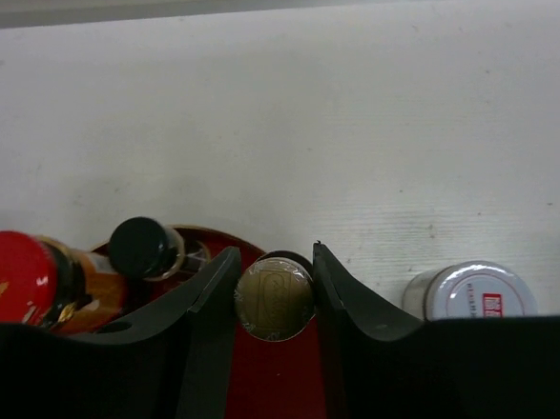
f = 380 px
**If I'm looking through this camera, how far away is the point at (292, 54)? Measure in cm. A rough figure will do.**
38

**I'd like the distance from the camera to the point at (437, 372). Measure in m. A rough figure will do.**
0.03

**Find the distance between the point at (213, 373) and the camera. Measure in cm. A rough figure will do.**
10

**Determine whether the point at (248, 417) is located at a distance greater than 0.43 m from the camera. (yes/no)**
no

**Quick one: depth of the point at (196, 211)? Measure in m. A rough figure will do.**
0.36

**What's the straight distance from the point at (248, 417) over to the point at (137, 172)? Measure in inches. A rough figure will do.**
10

